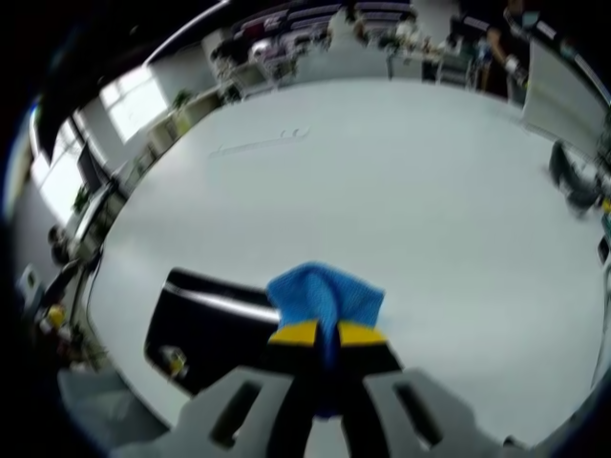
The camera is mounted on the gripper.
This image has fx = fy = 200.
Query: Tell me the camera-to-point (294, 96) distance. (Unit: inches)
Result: around 25.7 inches
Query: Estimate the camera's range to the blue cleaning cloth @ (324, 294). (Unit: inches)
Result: around 4.0 inches
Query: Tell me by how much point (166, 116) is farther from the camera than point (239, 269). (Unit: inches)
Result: around 104.1 inches
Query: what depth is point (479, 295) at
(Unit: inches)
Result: around 6.0 inches
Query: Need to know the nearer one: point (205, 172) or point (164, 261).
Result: point (164, 261)
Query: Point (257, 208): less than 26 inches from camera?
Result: yes
